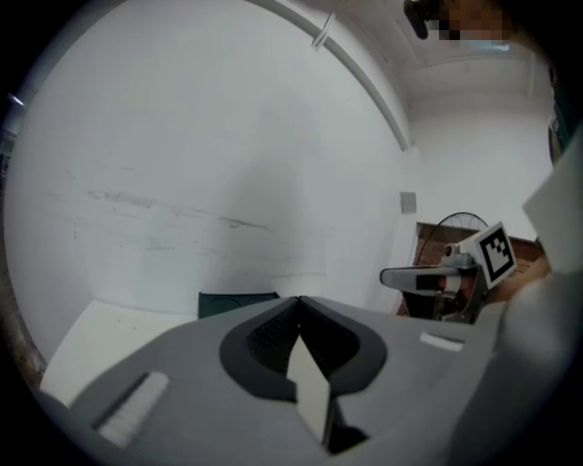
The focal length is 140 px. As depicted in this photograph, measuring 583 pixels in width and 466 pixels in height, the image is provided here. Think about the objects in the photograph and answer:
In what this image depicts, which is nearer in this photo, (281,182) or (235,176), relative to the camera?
(235,176)

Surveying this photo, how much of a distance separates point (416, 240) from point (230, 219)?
1558mm

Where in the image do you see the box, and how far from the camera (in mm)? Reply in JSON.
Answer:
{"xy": [235, 302], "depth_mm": 327}

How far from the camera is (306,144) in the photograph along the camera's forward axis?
1.364 feet

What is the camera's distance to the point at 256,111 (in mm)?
303

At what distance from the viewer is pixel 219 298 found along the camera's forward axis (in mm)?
315

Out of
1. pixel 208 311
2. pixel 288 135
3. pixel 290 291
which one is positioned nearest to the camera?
pixel 208 311

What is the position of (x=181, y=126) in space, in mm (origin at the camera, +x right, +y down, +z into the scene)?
(-252, -241, 213)

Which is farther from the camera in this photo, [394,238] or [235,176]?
[394,238]

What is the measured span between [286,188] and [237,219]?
171 mm

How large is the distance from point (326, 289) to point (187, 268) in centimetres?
54.4

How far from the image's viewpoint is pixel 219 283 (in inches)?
12.92

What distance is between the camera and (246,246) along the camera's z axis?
0.360 m

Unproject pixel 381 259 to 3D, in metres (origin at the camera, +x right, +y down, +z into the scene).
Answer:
(0.666, 0.211, 0.924)

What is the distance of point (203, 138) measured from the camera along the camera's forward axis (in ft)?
0.822

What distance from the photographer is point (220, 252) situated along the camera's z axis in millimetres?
322

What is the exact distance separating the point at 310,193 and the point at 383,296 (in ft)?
4.197

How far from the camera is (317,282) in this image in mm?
546
